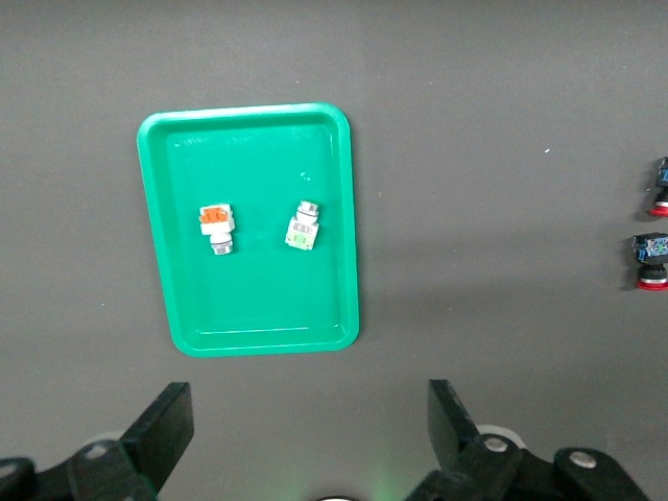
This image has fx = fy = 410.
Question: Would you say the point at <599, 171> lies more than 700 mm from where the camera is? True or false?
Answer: False.

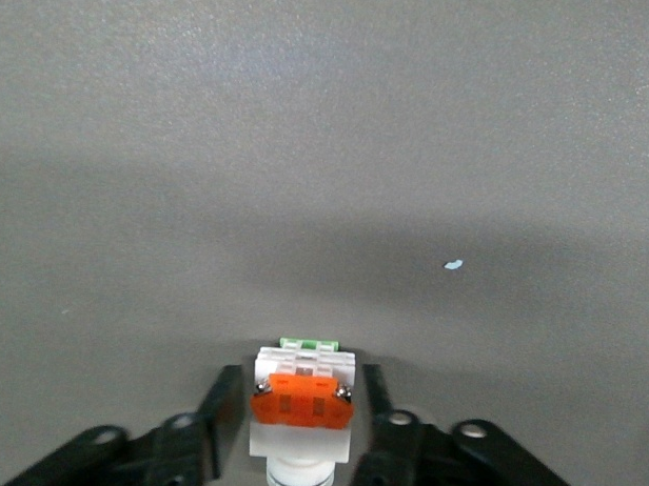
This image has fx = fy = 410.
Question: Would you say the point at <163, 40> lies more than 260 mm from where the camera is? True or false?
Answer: False.

